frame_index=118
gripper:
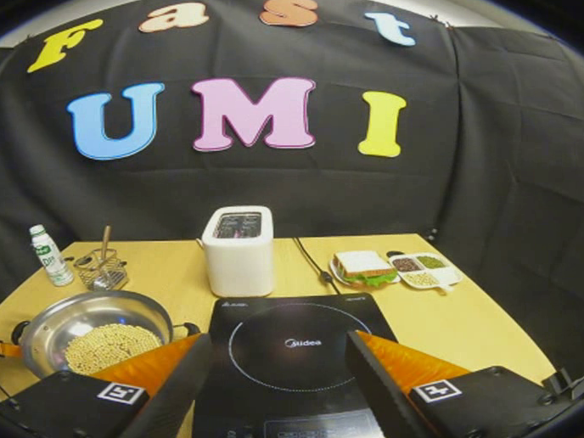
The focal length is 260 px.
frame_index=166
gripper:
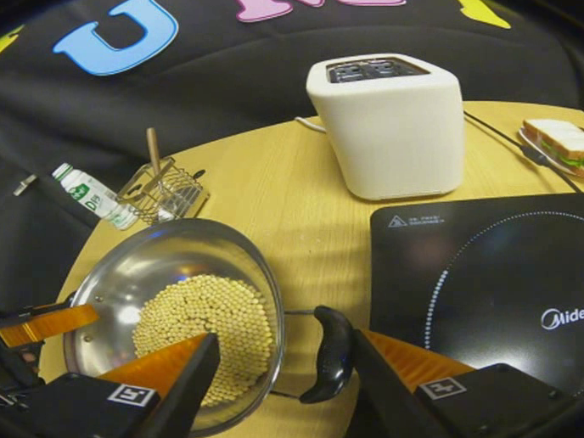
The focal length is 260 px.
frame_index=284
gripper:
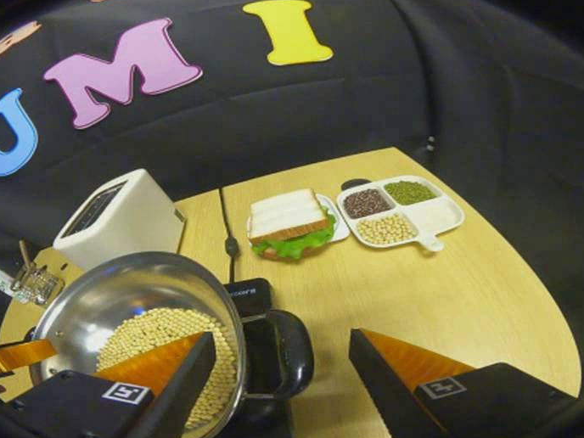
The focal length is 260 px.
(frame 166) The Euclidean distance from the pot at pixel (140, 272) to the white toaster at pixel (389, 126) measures 31 cm.
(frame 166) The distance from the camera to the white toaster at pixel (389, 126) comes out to 18 cm.
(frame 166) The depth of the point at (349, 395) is 15 cm.
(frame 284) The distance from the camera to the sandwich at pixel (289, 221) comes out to 30 cm.
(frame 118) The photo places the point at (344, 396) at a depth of 21 cm.
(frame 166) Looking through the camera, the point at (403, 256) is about 17 cm away.
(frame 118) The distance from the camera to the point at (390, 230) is 94 cm.
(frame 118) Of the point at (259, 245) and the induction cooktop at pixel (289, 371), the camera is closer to the induction cooktop at pixel (289, 371).
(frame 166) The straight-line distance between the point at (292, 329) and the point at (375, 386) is 14 cm.
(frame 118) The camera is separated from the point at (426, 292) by 47 cm.
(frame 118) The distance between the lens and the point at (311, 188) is 83 cm.
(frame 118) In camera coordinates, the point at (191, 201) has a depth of 78 cm.
